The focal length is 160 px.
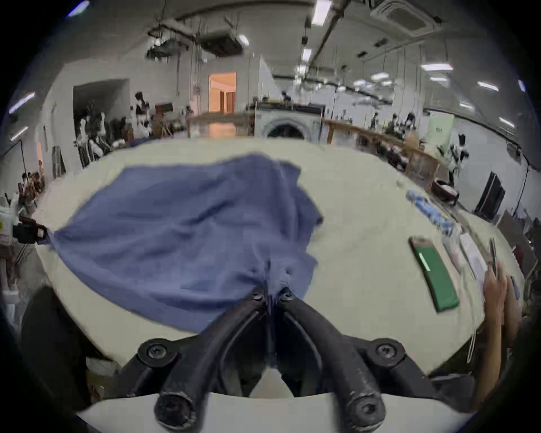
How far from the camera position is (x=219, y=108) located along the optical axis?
5.17 meters

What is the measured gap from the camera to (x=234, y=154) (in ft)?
1.79

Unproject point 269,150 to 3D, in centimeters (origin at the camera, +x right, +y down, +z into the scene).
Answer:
(-0.3, -27.1, 62.1)

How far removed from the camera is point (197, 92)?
14.668 feet

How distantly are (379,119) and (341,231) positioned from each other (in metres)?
7.30

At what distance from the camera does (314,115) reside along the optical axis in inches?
46.18

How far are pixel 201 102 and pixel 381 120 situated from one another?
7126mm

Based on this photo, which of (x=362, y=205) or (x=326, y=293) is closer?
(x=326, y=293)

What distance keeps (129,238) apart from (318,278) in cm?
24.6

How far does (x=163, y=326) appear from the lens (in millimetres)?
113

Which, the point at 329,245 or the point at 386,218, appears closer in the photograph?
the point at 329,245

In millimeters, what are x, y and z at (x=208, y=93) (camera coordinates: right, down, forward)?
(-2384, -4730, 4681)

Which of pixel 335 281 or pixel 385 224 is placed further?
pixel 385 224

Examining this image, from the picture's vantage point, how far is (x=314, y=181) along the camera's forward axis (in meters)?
0.39

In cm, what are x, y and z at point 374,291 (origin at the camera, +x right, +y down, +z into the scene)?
(12.8, 9.2, 15.6)

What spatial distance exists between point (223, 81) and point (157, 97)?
2.54m

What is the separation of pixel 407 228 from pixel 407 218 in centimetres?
5.2

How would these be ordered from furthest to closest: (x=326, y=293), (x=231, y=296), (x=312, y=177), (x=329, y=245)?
(x=312, y=177) > (x=329, y=245) > (x=326, y=293) > (x=231, y=296)

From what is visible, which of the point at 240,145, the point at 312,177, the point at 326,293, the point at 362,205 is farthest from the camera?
the point at 240,145

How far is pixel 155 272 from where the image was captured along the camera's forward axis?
0.486 ft

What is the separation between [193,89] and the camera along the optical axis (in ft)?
13.69

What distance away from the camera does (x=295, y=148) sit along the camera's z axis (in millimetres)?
673

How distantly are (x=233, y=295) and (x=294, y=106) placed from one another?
4.753 feet
